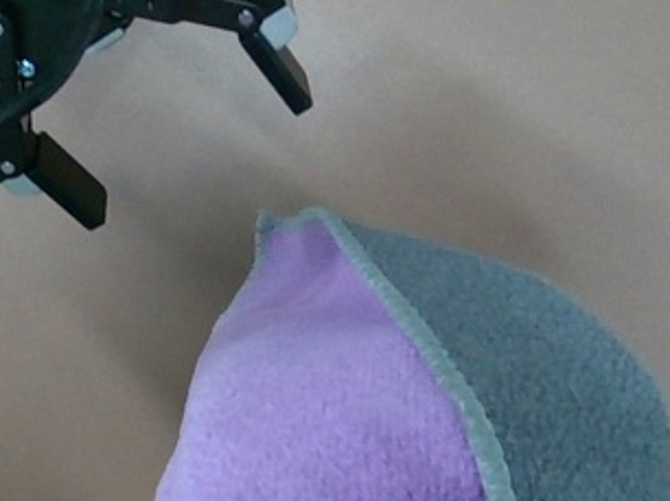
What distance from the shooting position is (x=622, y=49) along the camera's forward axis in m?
0.439

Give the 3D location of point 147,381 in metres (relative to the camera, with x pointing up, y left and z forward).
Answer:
(-0.077, 0.110, 0.489)

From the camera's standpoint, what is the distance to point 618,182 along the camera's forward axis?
1.410ft

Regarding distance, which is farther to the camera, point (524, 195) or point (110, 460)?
point (110, 460)

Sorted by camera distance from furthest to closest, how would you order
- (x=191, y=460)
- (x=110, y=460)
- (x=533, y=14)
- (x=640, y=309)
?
(x=110, y=460), (x=533, y=14), (x=640, y=309), (x=191, y=460)

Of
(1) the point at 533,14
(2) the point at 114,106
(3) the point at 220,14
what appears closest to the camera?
(3) the point at 220,14

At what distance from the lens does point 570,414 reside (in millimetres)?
165

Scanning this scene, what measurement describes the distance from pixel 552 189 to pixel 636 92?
0.061 metres

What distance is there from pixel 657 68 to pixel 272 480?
14.03 inches

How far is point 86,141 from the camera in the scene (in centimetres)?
52.8

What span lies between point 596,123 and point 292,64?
7.21 inches

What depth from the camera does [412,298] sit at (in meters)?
0.176

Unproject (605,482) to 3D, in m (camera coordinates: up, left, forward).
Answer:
(-0.044, -0.050, 0.163)

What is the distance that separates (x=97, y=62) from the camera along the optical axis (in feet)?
1.756

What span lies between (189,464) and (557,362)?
75 mm

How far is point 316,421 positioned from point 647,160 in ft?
1.054

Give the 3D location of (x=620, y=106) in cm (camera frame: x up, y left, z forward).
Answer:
(7.1, -14.0, 43.5)

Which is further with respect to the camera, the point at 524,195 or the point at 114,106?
the point at 114,106

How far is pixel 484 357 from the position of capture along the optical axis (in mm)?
168

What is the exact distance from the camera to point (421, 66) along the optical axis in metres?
0.469

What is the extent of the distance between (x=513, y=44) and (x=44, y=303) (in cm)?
31.6

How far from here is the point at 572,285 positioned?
0.428 metres

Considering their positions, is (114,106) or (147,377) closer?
(147,377)
